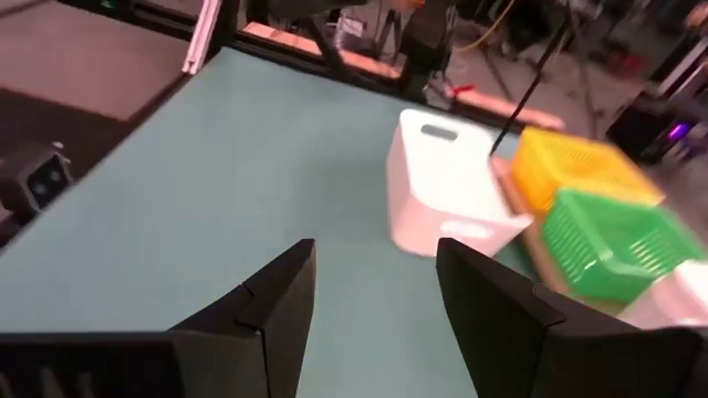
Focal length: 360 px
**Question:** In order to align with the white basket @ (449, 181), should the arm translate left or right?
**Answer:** right

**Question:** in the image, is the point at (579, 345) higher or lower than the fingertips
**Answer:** lower

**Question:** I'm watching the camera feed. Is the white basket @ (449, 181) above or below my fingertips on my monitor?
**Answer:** above

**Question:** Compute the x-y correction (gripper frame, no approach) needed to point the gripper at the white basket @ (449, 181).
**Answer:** 10.4cm right and 7.6cm down

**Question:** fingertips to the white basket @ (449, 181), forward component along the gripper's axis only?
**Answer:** approximately 30.8cm

